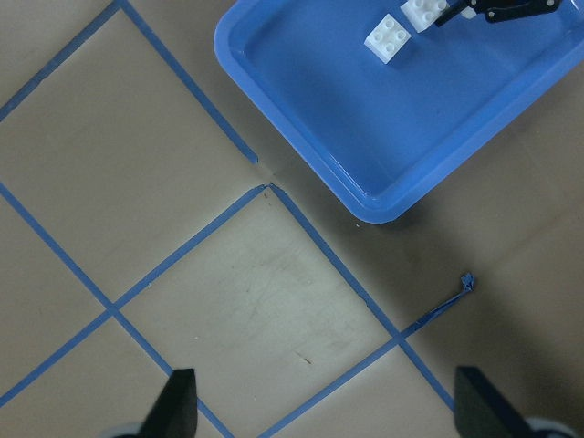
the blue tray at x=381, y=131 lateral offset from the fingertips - Right by 0.08 m
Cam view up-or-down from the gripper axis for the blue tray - Up
